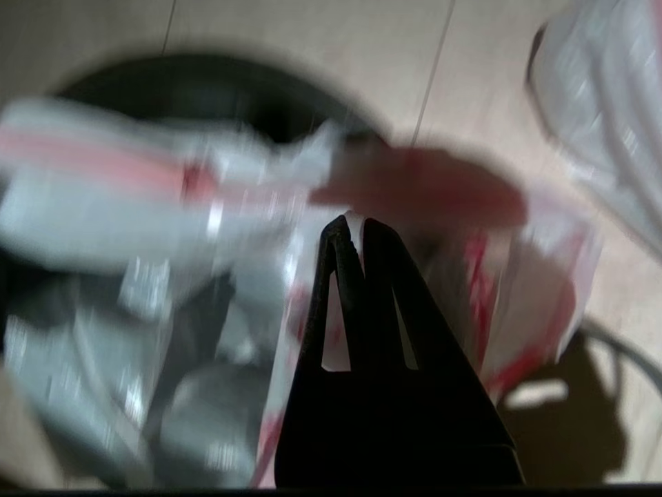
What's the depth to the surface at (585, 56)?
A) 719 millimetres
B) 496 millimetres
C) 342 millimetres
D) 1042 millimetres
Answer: C
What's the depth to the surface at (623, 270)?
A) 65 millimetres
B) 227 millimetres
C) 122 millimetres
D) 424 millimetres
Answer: D
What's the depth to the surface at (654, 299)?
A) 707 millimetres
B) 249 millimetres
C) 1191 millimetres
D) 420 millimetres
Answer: D
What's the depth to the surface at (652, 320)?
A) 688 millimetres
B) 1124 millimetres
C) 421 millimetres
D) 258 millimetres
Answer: C
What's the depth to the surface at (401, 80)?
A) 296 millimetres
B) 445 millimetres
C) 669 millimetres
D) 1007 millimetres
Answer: B
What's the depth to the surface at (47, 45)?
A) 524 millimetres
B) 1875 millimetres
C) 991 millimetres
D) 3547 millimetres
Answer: A
